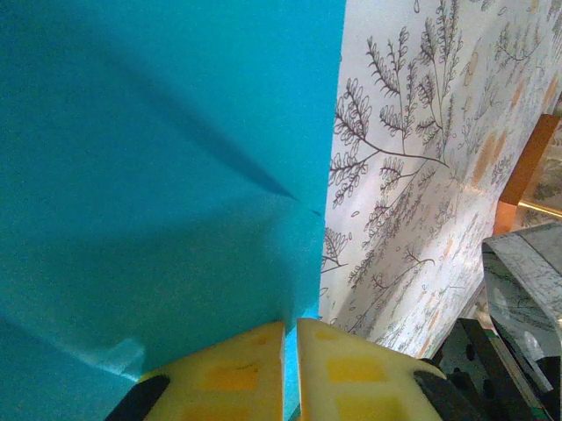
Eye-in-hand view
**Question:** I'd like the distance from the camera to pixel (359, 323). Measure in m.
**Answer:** approx. 0.152 m

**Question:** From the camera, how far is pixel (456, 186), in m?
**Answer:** approx. 0.200 m

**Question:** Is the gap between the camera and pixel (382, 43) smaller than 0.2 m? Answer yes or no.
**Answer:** yes

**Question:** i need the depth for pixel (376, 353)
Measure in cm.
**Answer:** approx. 7.0 cm

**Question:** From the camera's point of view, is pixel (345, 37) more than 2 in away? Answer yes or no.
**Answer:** yes

